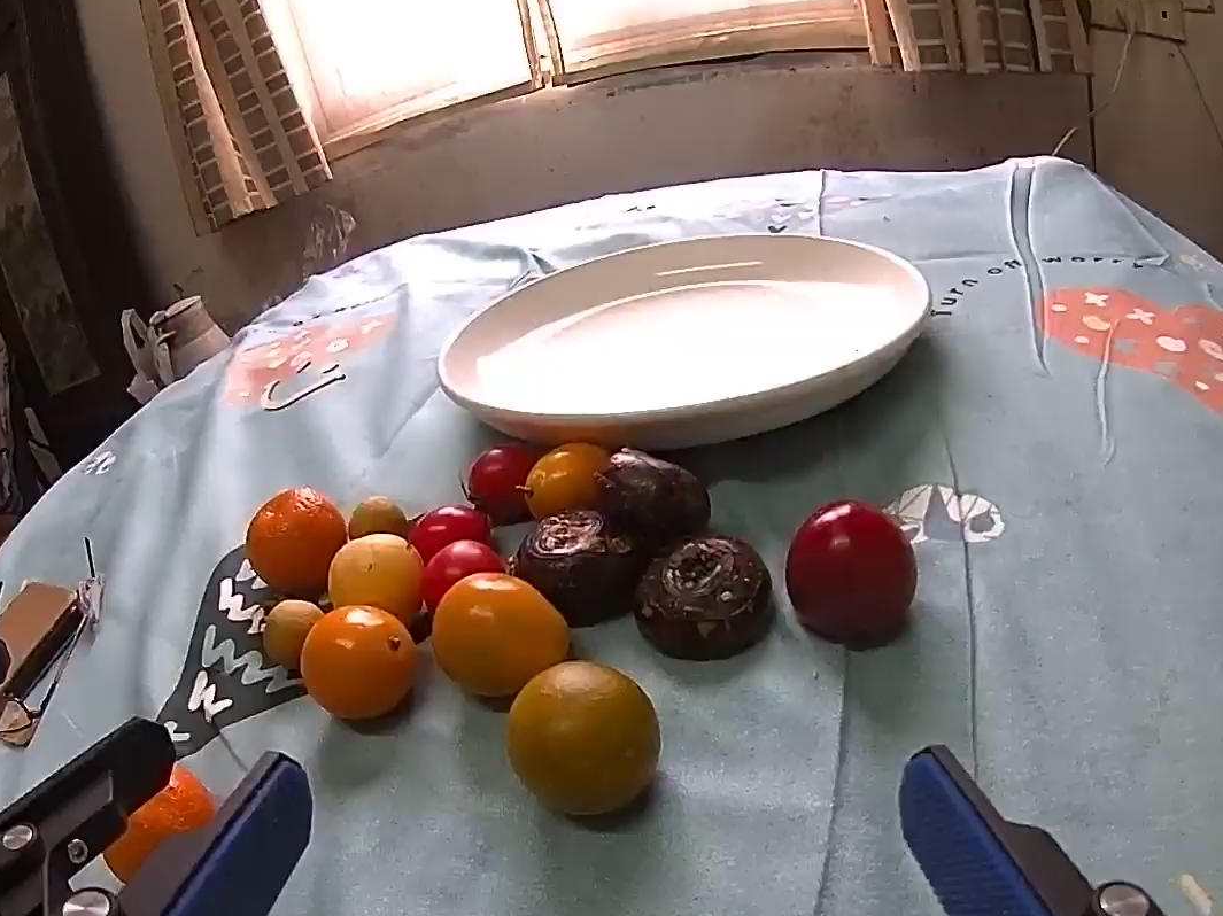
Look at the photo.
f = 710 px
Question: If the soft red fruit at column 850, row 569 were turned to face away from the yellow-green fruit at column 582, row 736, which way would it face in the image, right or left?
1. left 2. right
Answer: 2. right

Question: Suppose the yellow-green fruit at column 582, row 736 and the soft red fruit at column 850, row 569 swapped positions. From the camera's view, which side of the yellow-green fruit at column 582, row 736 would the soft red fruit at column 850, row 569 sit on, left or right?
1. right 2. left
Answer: 2. left

